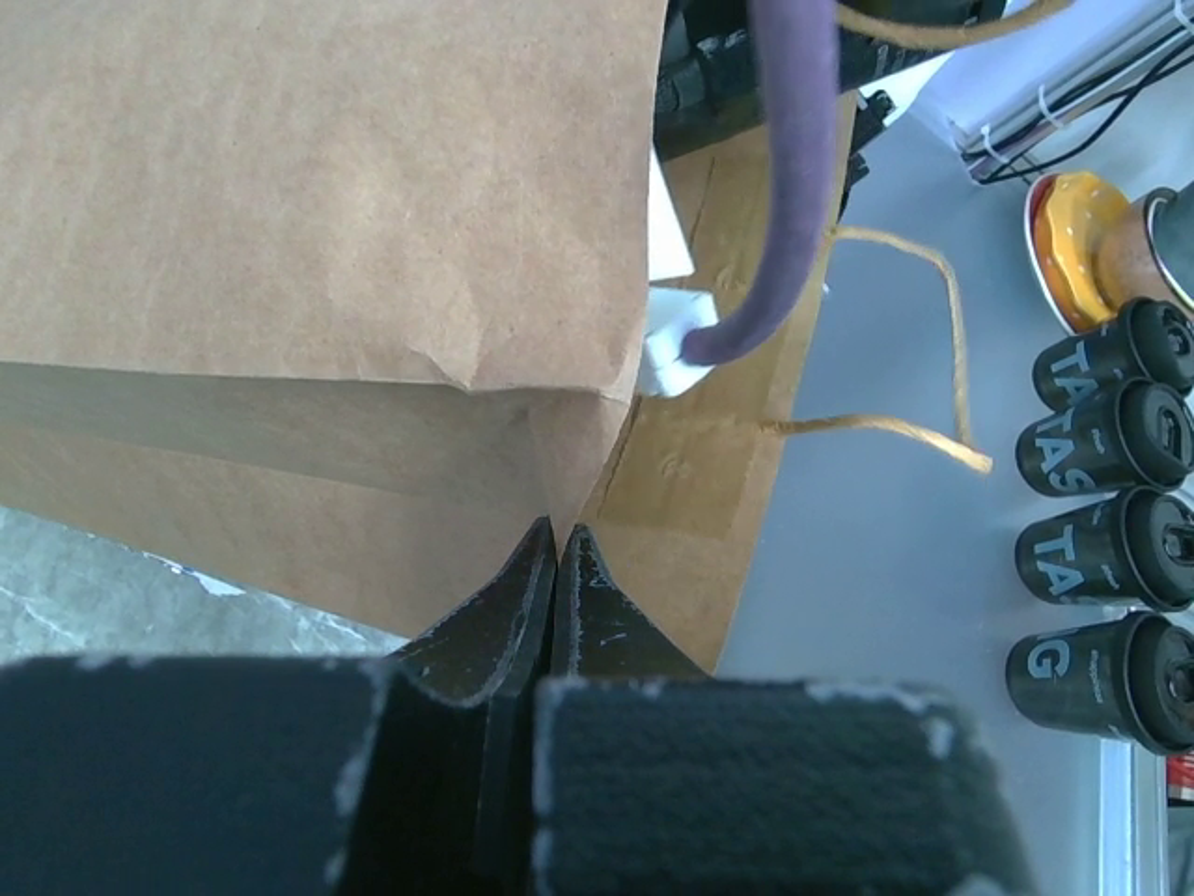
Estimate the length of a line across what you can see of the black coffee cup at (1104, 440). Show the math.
True size ≈ 7.6 cm
Opposite edges: (1102, 390), (1107, 489)
Apparent size = √((1107 − 1102)² + (489 − 390)²) = 99 px
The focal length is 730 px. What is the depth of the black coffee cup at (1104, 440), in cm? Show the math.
Depth = focal length × true size ÷ apparent size = 730 × 7.6 ÷ 99 = 56.0 cm
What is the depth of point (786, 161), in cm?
8.2
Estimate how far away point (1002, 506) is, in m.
0.590
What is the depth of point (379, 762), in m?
0.036
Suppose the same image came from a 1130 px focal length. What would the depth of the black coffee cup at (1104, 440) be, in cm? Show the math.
Depth = focal length × true size ÷ apparent size = 1130 × 7.6 ÷ 99 = 86.7 cm
